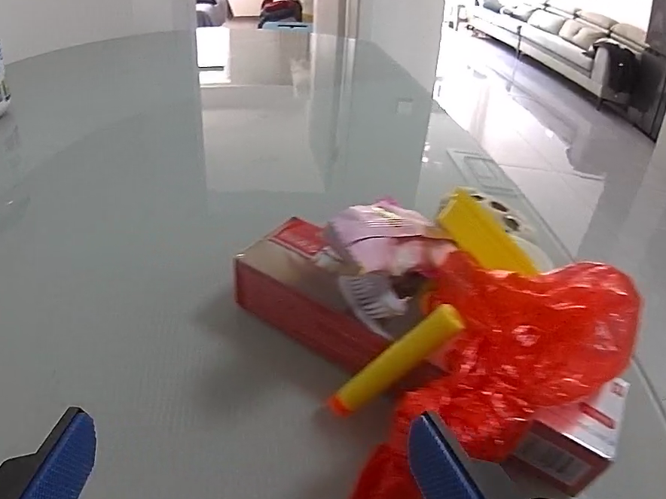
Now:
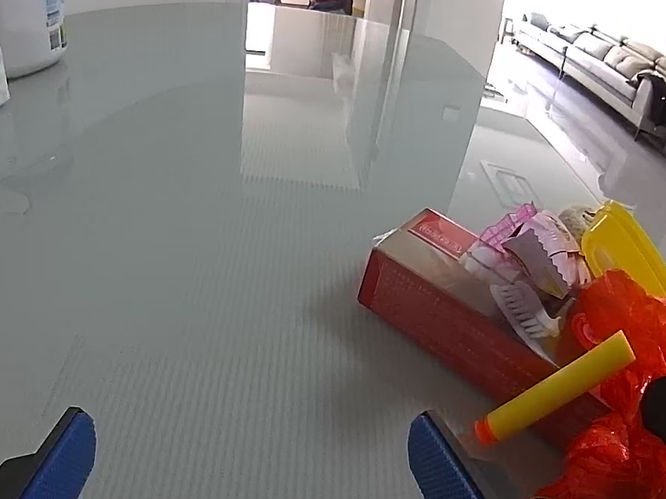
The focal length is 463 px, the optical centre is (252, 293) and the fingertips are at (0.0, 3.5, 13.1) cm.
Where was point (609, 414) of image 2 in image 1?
[445, 377]
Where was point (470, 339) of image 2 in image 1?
[324, 326]
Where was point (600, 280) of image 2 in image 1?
[447, 260]
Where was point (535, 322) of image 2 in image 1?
[379, 304]
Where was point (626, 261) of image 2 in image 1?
[472, 240]
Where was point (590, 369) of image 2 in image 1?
[417, 340]
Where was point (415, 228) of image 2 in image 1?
[277, 236]
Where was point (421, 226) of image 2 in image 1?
[283, 234]
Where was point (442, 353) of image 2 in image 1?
[310, 342]
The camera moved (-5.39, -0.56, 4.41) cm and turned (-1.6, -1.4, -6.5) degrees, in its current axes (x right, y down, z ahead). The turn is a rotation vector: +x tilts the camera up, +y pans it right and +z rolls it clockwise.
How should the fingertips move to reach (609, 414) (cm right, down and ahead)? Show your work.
Match in image 1: (445, 377)
Lens distortion: too large to triangulate
Estimated depth ≈ 13.1 cm
Right of the camera ≈ 13.4 cm
Down from the camera ≈ 4.5 cm
Offset = (right, down, depth) − fingertips = (13.4, 4.5, 13.1) − (0.0, 3.5, 13.1) = (13.4, 1.0, 0.0) cm
Is that point where the fingertips would close? no
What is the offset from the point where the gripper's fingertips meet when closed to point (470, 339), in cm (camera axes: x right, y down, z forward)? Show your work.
Match in image 1: (324, 326)
Lens distortion: too large to triangulate
Estimated depth ≈ 18.1 cm
Right of the camera ≈ 9.3 cm
Down from the camera ≈ 2.0 cm
Offset = (right, down, depth) − fingertips = (9.3, 2.0, 18.1) − (0.0, 3.5, 13.1) = (9.3, -1.5, 5.0) cm
Is that point where the fingertips would close? no
